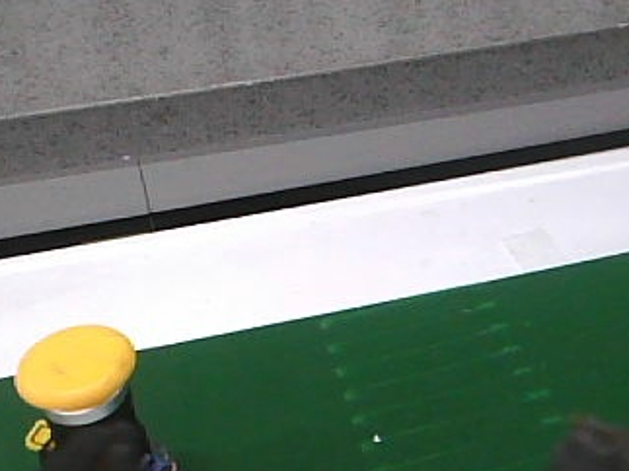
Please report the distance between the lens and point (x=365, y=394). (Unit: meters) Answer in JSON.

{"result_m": 0.393}

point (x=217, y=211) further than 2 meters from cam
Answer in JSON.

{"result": false}

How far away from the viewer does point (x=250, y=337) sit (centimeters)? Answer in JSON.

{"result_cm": 42.8}

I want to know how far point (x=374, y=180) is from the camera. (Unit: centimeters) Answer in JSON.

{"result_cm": 64.9}

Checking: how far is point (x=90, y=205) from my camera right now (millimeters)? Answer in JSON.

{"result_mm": 615}

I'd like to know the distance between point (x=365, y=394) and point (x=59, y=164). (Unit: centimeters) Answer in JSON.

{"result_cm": 28.2}

